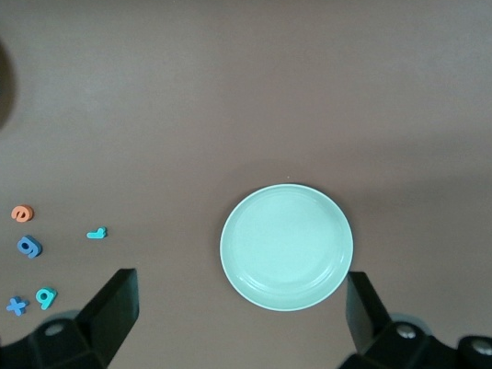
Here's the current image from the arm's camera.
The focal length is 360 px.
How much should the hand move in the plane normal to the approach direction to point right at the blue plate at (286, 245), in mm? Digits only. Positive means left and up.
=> [-41, -131]
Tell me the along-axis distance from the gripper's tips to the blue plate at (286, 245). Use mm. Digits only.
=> 372
